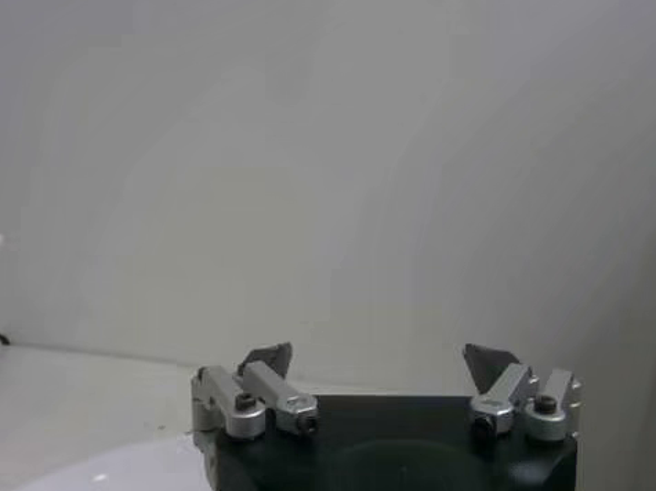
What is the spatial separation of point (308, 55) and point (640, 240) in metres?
0.476

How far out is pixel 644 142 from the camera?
52.7cm

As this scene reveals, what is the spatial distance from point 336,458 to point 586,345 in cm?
56.3

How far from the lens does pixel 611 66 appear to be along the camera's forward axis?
518 mm

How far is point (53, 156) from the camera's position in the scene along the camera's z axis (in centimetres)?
59.2

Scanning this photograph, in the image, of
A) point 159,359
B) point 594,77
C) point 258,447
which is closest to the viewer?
point 258,447

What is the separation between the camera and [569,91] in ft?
1.728

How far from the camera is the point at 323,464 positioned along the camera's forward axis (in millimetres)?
126

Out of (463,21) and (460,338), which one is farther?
(460,338)

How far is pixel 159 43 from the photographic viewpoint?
0.564m

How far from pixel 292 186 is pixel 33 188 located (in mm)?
331

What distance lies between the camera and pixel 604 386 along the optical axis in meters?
0.579

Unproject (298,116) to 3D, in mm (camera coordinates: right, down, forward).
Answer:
(-35, -159, 560)

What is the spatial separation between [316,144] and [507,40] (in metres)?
0.260

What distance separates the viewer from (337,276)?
0.582 m

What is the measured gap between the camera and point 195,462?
0.376 metres

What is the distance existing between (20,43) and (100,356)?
1.321ft

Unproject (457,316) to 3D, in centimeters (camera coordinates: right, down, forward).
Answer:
(16.9, 9.3, 57.8)

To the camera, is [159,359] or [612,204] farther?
[159,359]

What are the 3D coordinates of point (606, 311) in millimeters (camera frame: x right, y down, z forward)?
(364, 86, 564)

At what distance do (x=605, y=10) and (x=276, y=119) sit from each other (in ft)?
1.353

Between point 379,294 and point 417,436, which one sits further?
point 379,294

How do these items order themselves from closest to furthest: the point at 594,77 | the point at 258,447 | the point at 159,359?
the point at 258,447 → the point at 594,77 → the point at 159,359
